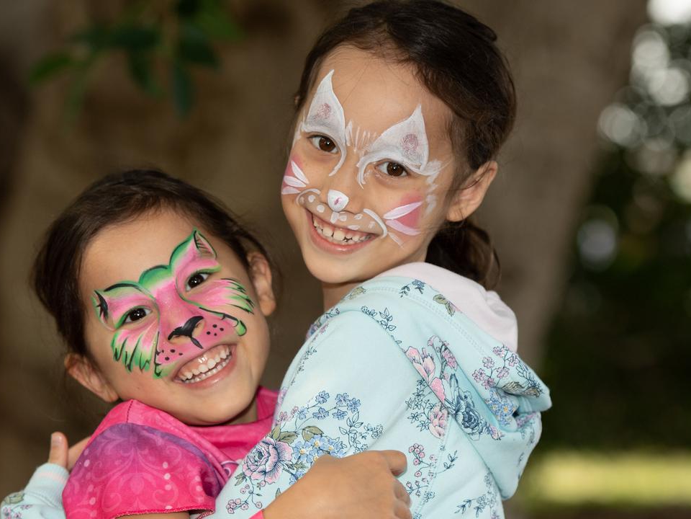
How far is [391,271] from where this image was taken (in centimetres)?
184

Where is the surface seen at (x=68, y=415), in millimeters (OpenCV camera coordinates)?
(-1113, 627, 3937)

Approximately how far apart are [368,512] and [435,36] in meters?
0.93

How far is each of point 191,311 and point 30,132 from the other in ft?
8.94

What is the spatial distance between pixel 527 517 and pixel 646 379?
1427mm

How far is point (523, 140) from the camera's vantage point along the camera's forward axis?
3759 mm

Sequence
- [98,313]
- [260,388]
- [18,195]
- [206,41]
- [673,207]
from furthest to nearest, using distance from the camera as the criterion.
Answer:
[673,207] → [18,195] → [206,41] → [260,388] → [98,313]

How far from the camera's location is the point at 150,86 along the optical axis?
2851 mm

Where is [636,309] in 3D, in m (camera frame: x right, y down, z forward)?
(2.22, 0.38, 7.40)

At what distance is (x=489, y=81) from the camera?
2.02 metres

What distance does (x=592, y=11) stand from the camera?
3770mm

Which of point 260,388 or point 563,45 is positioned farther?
point 563,45

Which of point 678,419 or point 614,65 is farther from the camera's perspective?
point 678,419

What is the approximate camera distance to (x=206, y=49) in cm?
276

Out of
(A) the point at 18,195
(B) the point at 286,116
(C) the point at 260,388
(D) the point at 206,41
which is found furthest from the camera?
(A) the point at 18,195

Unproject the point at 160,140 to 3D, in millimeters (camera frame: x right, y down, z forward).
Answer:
(-721, -461, 3805)

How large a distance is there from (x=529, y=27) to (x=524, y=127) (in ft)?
1.28

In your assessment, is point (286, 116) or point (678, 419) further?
point (678, 419)

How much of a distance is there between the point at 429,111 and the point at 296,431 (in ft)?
2.23

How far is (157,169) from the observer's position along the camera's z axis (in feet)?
7.47

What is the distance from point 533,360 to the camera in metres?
4.10

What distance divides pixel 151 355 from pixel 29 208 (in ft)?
8.29

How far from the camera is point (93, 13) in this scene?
3.81 meters
